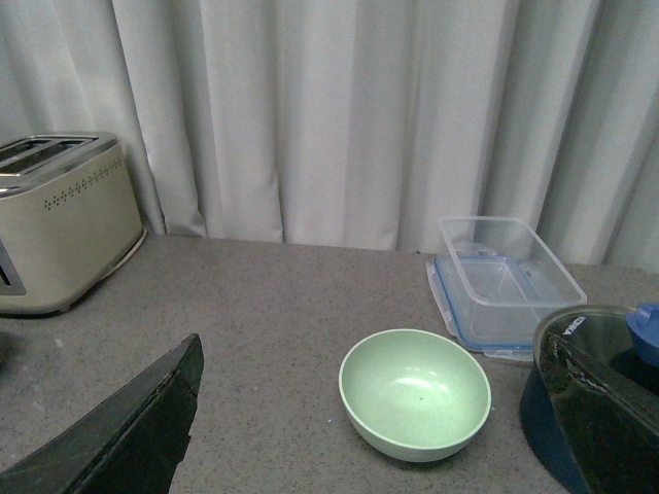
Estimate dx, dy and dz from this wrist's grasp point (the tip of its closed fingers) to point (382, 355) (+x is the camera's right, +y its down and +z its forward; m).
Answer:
(0.047, 0.086, 0.327)

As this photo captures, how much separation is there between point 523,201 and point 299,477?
506 millimetres

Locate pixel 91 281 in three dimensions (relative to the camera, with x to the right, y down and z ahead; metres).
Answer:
(-0.340, 0.042, 0.580)

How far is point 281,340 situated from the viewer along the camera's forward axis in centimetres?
50.1

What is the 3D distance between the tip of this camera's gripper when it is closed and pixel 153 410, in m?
0.048

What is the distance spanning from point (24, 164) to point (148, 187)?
0.183m

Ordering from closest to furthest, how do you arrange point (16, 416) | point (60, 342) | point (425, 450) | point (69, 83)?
point (425, 450) < point (16, 416) < point (60, 342) < point (69, 83)

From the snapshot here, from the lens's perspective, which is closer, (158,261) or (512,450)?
(512,450)

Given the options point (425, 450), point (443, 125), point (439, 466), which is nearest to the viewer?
point (425, 450)

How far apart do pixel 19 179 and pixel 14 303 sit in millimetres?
166

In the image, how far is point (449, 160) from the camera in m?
0.605

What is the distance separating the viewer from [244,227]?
0.702 metres

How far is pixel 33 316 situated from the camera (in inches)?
21.80

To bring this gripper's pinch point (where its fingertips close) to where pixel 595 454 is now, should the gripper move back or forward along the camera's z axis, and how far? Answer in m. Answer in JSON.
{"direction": "back", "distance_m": 0.019}

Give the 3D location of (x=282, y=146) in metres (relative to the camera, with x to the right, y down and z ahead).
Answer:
(-0.073, -0.163, 0.634)

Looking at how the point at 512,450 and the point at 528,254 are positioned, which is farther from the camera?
the point at 528,254

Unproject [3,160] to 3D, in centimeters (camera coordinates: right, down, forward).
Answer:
(-45.6, -12.9, 56.8)

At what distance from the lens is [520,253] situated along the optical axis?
2.046 feet

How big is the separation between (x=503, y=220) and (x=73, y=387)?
0.610 m

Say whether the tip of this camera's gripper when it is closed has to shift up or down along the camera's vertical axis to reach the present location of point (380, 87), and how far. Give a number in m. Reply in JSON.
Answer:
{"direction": "up", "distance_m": 0.247}

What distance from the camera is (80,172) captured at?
553 millimetres

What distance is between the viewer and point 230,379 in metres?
0.448

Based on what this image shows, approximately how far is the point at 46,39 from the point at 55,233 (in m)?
0.309

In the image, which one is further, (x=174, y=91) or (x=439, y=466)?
(x=174, y=91)

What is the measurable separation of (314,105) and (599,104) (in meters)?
0.395

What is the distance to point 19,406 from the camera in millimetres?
423

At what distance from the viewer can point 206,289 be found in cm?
59.9
